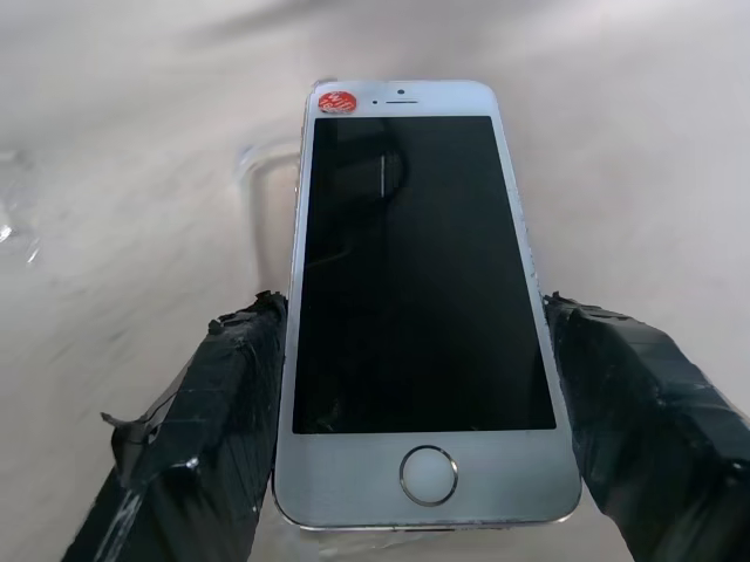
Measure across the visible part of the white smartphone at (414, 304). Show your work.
Real size ≈ 5.4 cm
Opposite edges: (289, 306), (541, 303)
Size in the image = √((541 - 289)² + (306 - 303)²) = 252 px
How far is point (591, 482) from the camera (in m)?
0.077
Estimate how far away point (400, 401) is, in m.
0.089
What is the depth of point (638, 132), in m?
0.165
